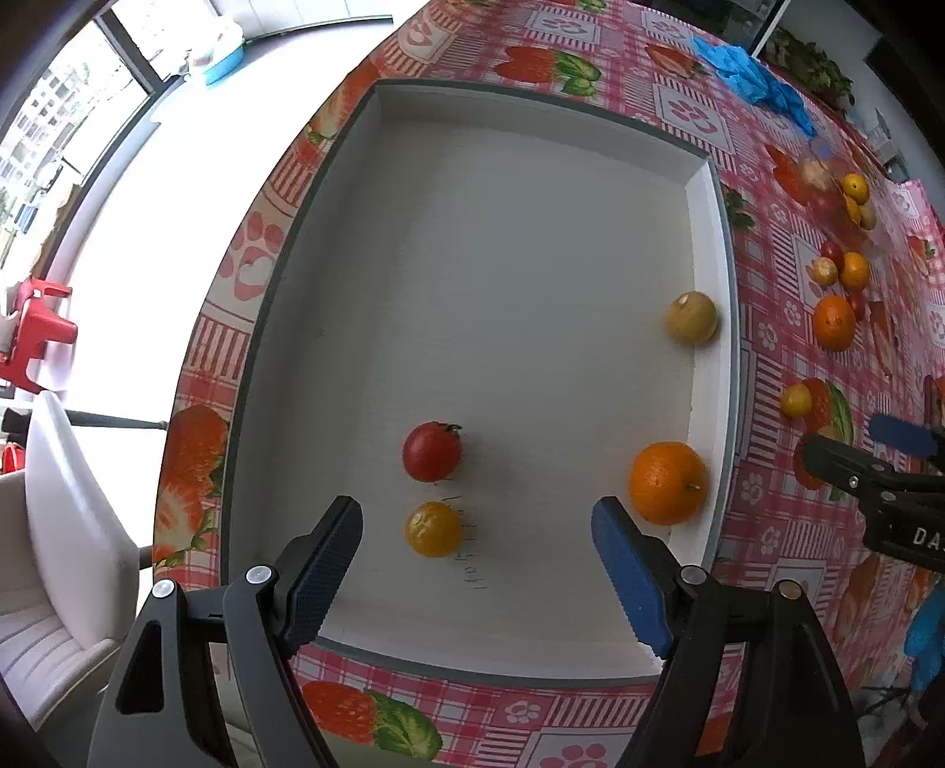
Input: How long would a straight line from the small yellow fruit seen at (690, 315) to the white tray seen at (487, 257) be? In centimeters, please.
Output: 10.6
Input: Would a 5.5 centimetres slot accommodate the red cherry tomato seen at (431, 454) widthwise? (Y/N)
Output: Y.
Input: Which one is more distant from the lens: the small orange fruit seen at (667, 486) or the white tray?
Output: white tray
